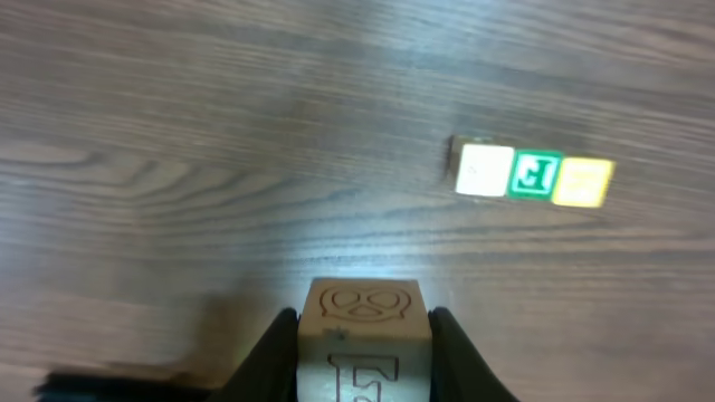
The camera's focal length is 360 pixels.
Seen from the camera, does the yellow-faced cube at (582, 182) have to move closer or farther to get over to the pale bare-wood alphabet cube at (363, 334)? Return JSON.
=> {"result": "closer"}
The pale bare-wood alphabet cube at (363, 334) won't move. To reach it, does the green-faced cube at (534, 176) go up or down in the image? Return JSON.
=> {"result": "down"}
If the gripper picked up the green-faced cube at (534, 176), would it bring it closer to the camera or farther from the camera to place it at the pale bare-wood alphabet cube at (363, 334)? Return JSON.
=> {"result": "closer"}
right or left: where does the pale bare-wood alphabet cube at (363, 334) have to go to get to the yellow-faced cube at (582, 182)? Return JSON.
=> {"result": "right"}
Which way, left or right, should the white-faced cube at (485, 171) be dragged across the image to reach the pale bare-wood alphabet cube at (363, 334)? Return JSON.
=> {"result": "left"}
